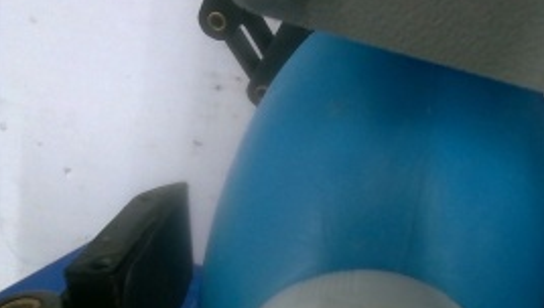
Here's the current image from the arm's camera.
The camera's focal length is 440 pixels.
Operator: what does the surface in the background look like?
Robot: white with a few small specks
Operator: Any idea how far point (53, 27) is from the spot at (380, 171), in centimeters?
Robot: I get 35.6 cm.
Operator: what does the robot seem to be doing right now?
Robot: probably grasping or moving a rounded object
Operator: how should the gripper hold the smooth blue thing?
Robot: gently but firmly, so it doesn't slip
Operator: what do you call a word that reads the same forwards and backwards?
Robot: a palindrome
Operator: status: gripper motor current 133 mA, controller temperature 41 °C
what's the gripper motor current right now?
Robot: the gripper motor current is 133 mA.
